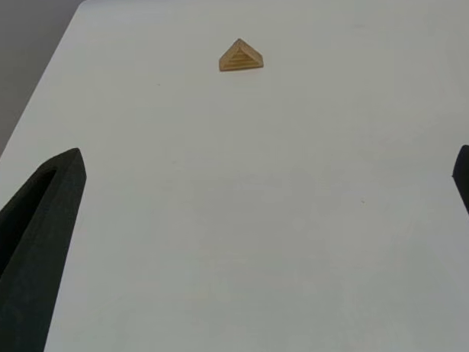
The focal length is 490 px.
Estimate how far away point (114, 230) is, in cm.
38.3
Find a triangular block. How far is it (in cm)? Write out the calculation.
Pixel: (240, 56)
Edge pixels: (222, 56), (259, 53)
Apparent span = √((259 - 222)² + (56 - 53)²) = 37 px
True span ≈ 4.0 cm
Depth = focal length · true span / apparent span = 490 · 4.0 / 37 = 53.0 cm
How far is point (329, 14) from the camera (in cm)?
60.3
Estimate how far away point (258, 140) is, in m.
0.446
